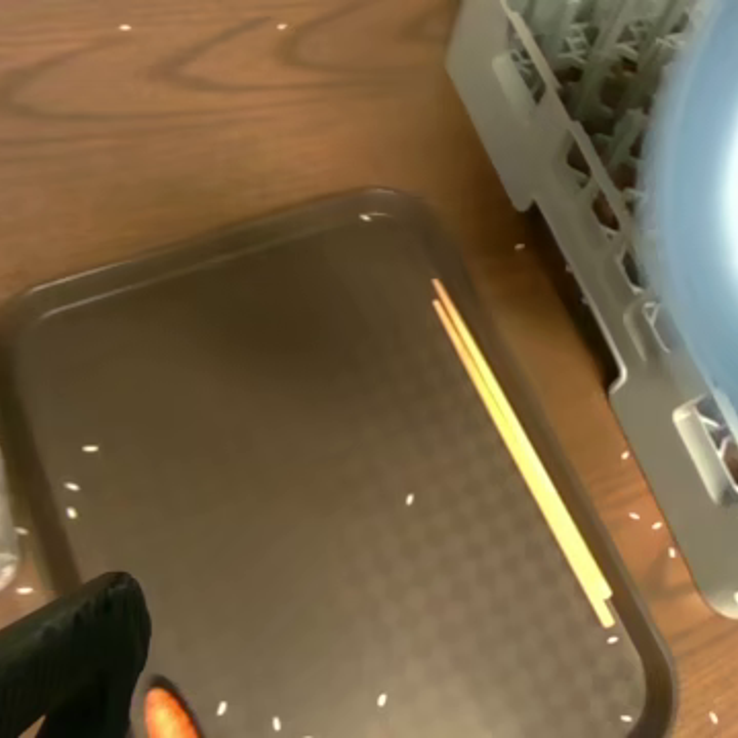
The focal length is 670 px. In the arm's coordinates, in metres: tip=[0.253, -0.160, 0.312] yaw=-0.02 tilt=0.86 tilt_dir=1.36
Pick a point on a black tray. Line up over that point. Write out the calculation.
Black tray: pixel (228, 382)
Where the gripper would land: (338, 630)
Offset right in the picture: about -0.080 m
Offset up in the picture: about 0.143 m
Picture right, in the arm's axes = (cos(yaw), sin(yaw)) = (cos(-0.02), sin(-0.02)) = (1.000, -0.020)
Picture up, in the arm's axes = (-sin(yaw), cos(yaw)) = (0.020, 1.000)
Move = offset right * picture right + offset up * picture up = -0.080 * (1.000, -0.020) + 0.143 * (0.020, 1.000) = (-0.077, 0.145) m
Target = tip + move = (0.253, -0.160) + (-0.077, 0.145) = (0.176, -0.015) m
Length of the move = sqrt((-0.077)^2 + 0.145^2) = 0.164 m
Lined up already (within 0.02 m)? 0.164 >= 0.02, so no
